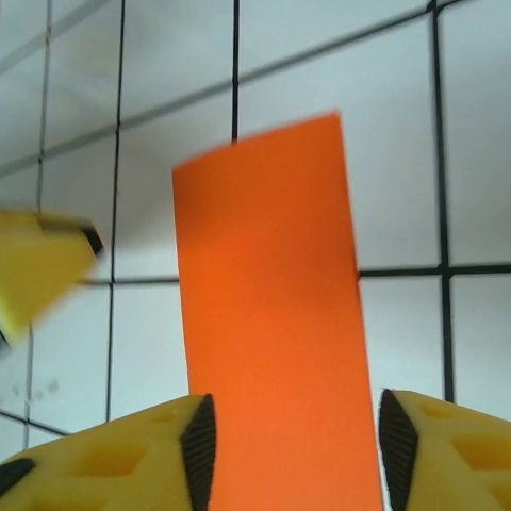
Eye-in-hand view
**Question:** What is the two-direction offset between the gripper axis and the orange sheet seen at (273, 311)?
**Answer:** Left: 0.9 cm / down: 3.3 cm.

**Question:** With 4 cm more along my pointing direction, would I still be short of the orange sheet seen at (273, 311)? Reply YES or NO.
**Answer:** YES.

